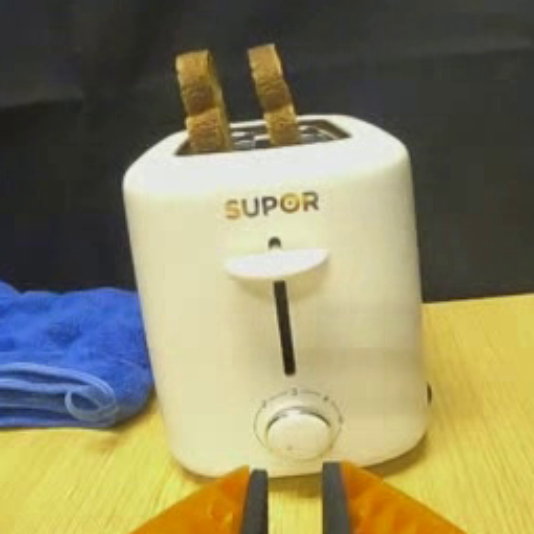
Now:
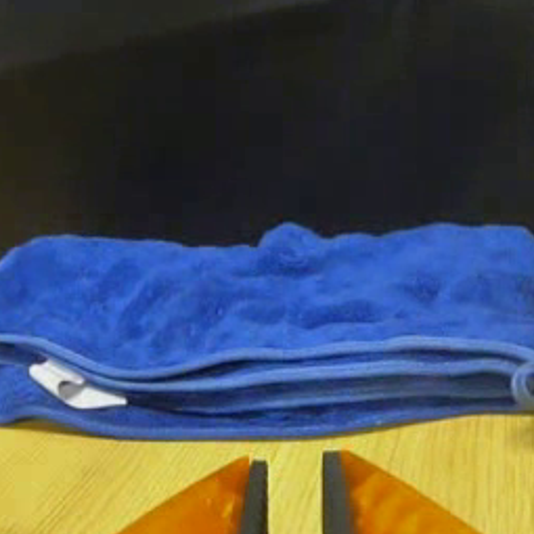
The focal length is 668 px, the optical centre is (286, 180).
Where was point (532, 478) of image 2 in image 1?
[92, 477]
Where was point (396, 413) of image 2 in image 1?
[15, 419]
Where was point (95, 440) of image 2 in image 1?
out of view
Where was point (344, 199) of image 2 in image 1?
[36, 261]
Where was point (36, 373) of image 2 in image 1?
out of view
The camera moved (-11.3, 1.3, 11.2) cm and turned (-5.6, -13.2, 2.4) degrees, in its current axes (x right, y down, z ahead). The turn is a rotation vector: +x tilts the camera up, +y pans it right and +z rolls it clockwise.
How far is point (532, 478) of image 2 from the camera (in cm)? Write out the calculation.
Same point in image 1: (92, 477)
Lens distortion: too large to triangulate
Estimated depth ≈ 21.3 cm
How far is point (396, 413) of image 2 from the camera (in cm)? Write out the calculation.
Same point in image 1: (15, 419)
Lens distortion: too large to triangulate
Estimated depth ≈ 26.5 cm
